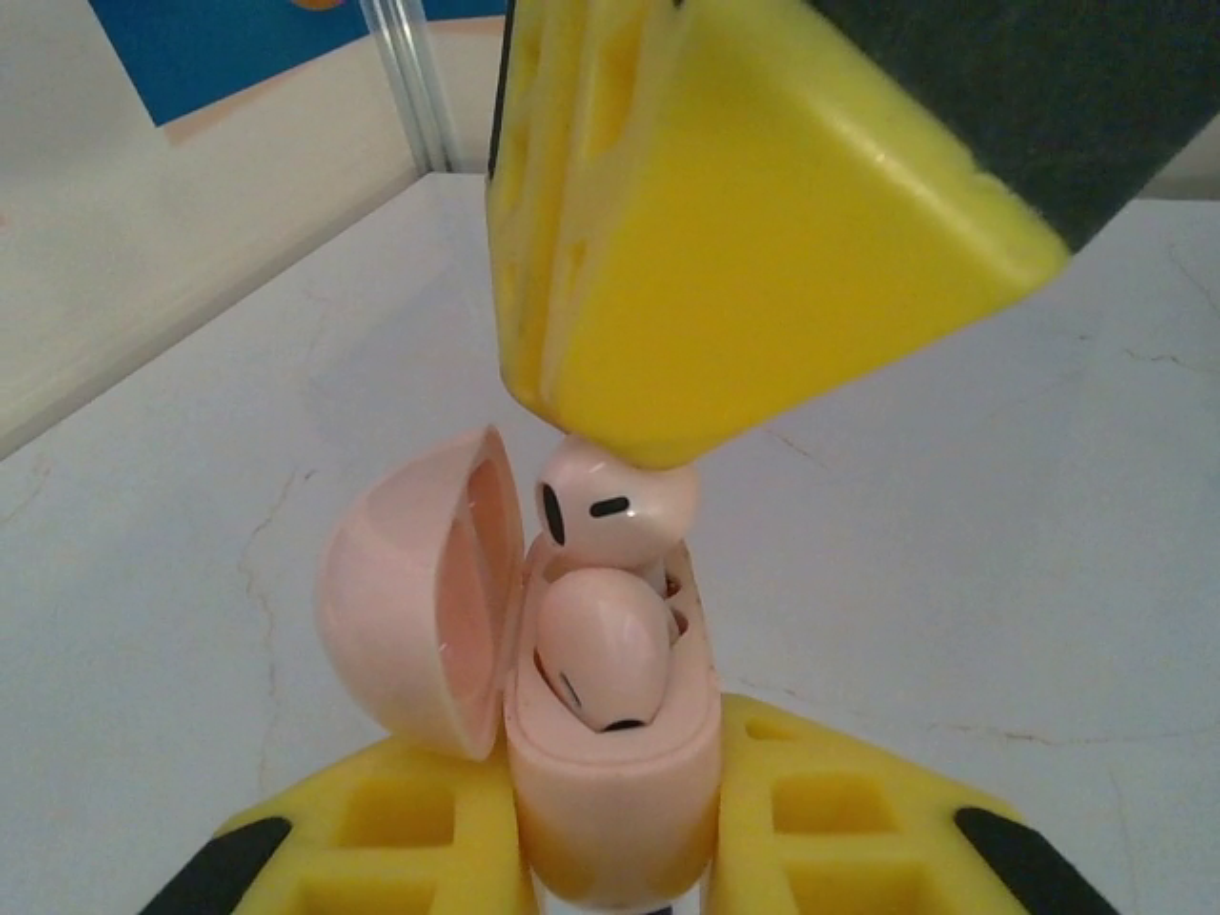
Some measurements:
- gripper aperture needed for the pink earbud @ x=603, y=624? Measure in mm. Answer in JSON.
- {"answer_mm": 12}
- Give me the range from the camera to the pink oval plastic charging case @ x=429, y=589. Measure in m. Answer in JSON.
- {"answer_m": 0.064}
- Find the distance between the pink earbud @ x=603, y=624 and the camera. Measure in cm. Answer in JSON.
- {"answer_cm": 6.8}
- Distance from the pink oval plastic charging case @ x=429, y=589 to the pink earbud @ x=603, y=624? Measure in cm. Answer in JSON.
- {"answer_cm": 1.6}
